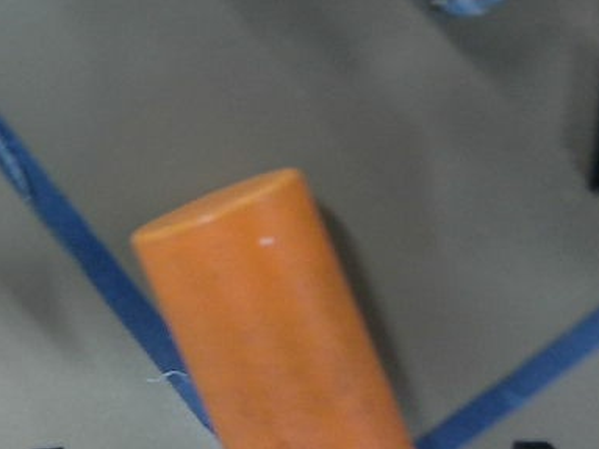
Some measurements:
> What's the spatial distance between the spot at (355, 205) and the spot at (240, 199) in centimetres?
Roughly 5.0 cm.
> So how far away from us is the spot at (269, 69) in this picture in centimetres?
The depth is 20.1 cm.
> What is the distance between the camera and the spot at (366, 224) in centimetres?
Estimated at 20.9 cm.
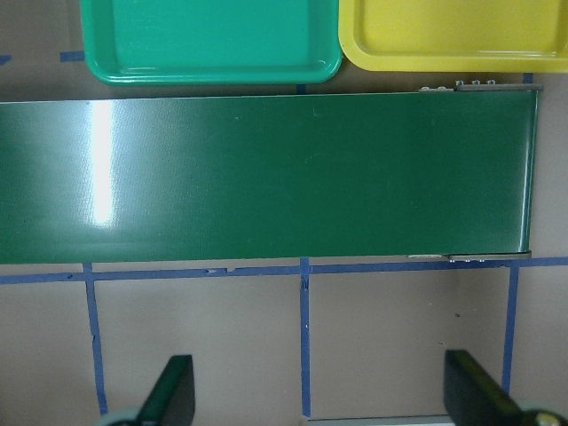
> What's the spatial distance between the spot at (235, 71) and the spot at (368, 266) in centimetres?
Roughly 25.2 cm.
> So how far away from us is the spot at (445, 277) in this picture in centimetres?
The depth is 46.5 cm.
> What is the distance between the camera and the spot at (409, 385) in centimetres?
Estimated at 48.9 cm.
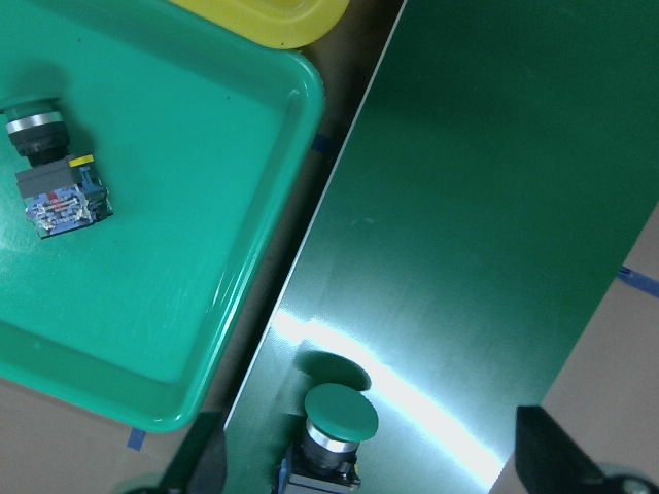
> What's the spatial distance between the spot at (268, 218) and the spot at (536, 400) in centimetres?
Roughly 17.9 cm.
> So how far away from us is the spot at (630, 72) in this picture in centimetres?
The depth is 22.1 cm.
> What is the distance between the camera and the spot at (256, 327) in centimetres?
Estimated at 31.9 cm.
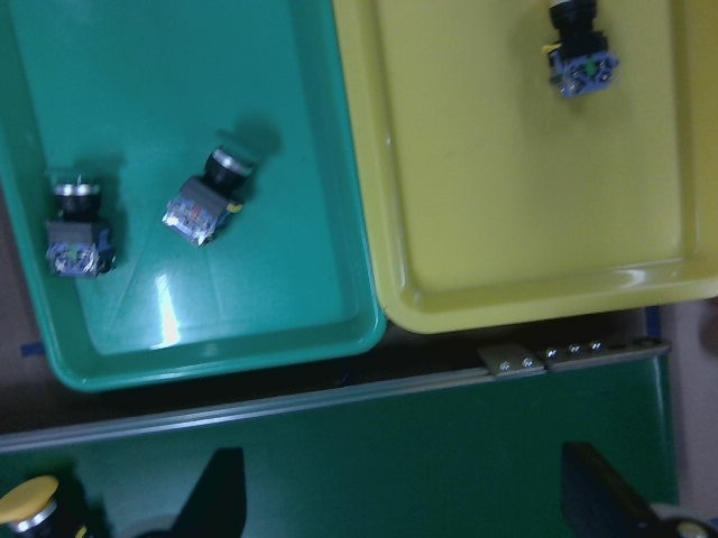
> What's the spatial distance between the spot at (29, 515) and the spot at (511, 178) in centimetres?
Roughly 39.6 cm.
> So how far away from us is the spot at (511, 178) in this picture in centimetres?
The depth is 37.4 cm.
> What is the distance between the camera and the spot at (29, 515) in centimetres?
Estimated at 33.8 cm.
